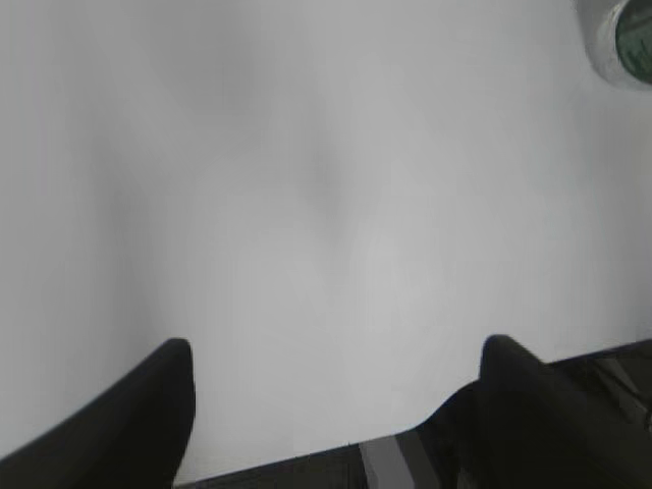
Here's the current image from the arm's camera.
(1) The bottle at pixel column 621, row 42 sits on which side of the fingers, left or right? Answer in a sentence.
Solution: The lateral correction needed for the bottle at pixel column 621, row 42 is to the right.
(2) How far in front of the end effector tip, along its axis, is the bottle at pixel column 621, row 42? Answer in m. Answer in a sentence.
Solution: The bottle at pixel column 621, row 42 lies ahead of the gripper tips, along the gripper axis, by 0.222 m.
